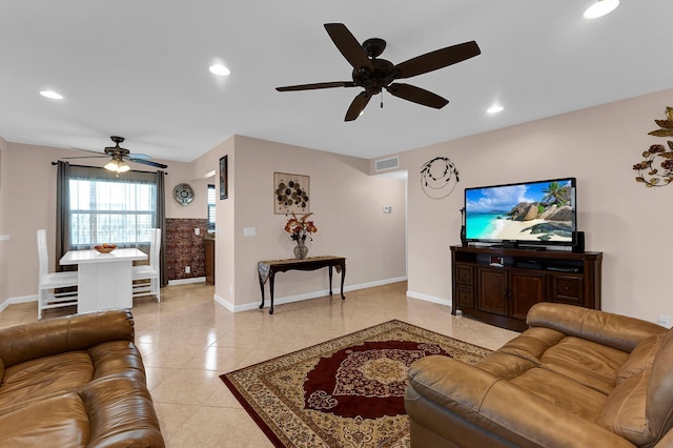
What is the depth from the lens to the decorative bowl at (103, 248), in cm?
459.8
